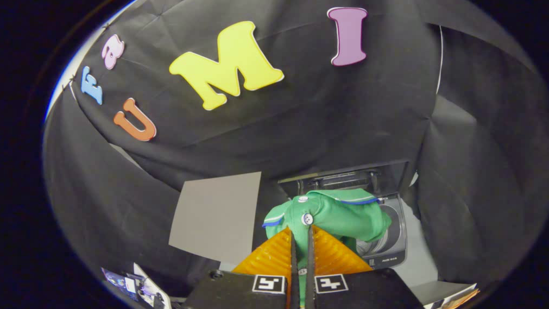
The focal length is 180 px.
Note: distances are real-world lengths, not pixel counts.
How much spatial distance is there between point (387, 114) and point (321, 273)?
83.4cm

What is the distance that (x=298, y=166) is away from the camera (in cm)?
112.2

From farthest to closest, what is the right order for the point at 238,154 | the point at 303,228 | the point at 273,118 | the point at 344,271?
the point at 238,154, the point at 273,118, the point at 303,228, the point at 344,271

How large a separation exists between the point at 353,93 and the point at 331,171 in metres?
0.43

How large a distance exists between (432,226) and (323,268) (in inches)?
44.47

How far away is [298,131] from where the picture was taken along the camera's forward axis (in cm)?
83.3

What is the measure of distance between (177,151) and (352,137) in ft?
3.34

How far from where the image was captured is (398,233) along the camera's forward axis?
15.94 inches

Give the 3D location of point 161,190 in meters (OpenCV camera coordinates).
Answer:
(-0.891, 0.298, 1.104)

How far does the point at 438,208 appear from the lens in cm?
57.2

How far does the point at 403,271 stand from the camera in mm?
612

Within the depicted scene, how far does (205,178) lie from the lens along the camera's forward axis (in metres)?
1.20

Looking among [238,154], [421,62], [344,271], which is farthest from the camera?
[238,154]

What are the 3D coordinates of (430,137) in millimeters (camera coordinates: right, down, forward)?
(728, -104, 575)

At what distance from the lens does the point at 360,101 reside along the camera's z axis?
660 mm

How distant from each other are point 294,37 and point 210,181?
23.95 inches

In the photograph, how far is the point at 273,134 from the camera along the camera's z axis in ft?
2.77

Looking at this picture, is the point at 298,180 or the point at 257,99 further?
the point at 257,99

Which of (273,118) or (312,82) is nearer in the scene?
(312,82)

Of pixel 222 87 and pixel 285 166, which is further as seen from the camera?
pixel 285 166

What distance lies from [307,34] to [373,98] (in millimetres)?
429

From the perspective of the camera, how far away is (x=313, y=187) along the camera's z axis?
18.92 inches

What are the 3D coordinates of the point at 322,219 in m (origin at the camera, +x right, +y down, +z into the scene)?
(0.037, 0.060, 0.128)
